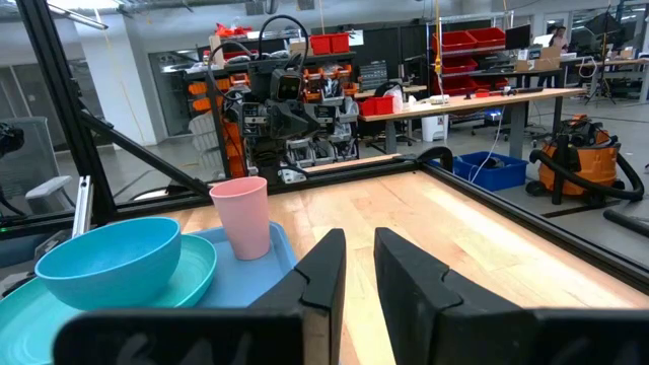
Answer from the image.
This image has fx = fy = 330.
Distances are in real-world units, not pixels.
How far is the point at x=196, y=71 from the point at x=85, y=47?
12 ft.

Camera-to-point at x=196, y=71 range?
8 ft.

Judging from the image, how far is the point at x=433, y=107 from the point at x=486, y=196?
7 ft.

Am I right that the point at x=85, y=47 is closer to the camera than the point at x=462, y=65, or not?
Nope.

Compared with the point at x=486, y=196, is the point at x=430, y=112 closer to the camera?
Nope.

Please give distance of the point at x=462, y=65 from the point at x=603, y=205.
7 ft.

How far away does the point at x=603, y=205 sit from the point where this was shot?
8 ft.

